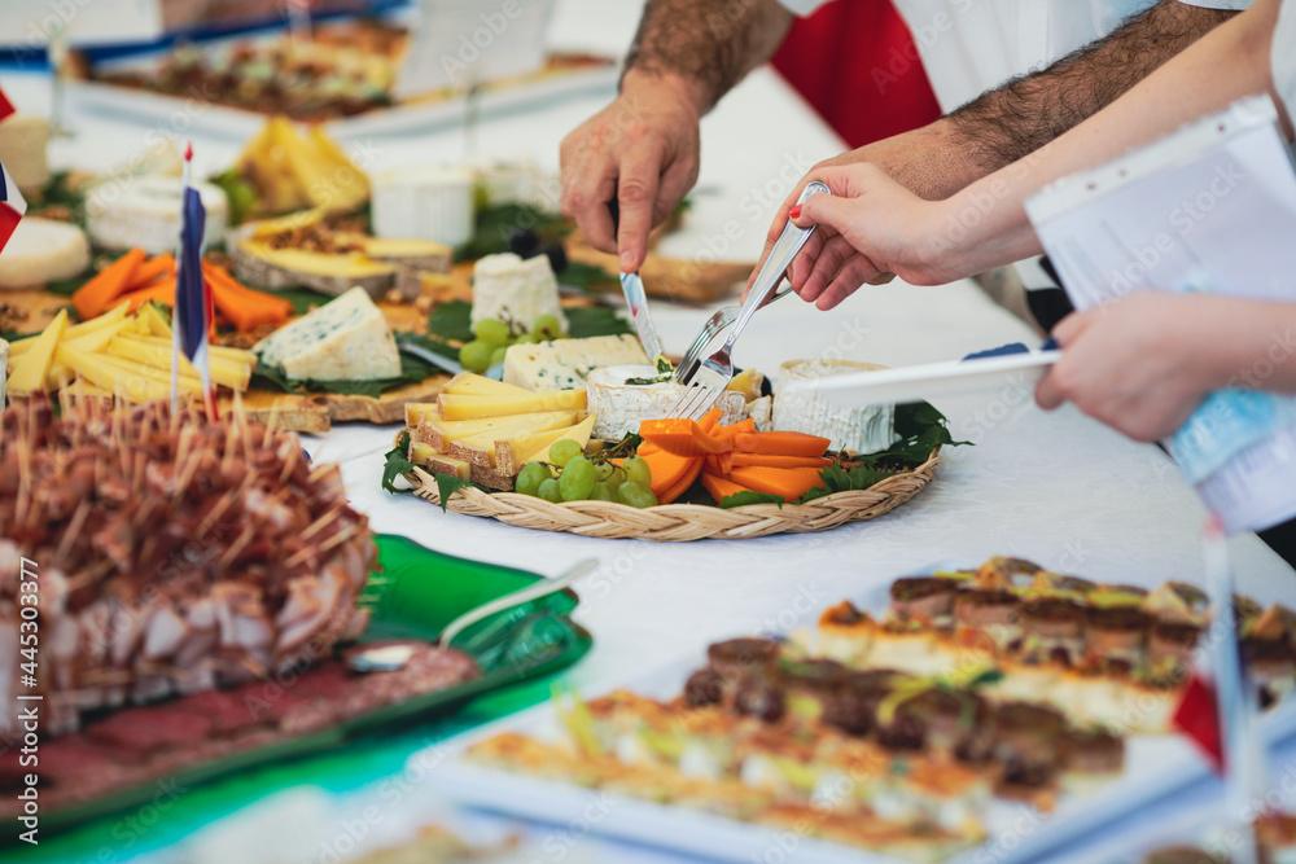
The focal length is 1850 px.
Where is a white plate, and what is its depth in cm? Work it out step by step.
Position in the image: (936, 380)
Edges: (811, 387), (1060, 356)
Span in the image = sqrt((1060 - 811)**2 + (387 - 356)**2) = 251 px
Actual span ~ 13.2 cm
Distance = focal length * actual span / span in the image = 1850 * 13.2 / 251 = 97.3 cm
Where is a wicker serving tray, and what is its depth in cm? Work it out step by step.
Position in the image: (684, 513)
Edges: (416, 494), (929, 482)
Span in the image = sqrt((929 - 416)**2 + (494 - 482)**2) = 513 px
Actual span ~ 33.1 cm
Distance = focal length * actual span / span in the image = 1850 * 33.1 / 513 = 119.4 cm
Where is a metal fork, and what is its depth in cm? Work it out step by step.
Position in the image: (760, 292)
Edges: (684, 416), (822, 183)
Span in the image = sqrt((822 - 684)**2 + (416 - 183)**2) = 271 px
Actual span ~ 18.9 cm
Distance = focal length * actual span / span in the image = 1850 * 18.9 / 271 = 129.0 cm
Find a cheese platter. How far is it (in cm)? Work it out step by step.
Position in the image: (652, 460)
Edges: (399, 437), (955, 444)
Span in the image = sqrt((955 - 399)**2 + (444 - 437)**2) = 556 px
Actual span ~ 37.7 cm
Distance = focal length * actual span / span in the image = 1850 * 37.7 / 556 = 125.4 cm
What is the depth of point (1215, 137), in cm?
95.9
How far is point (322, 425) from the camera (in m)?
1.403
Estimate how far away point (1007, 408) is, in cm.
149.2
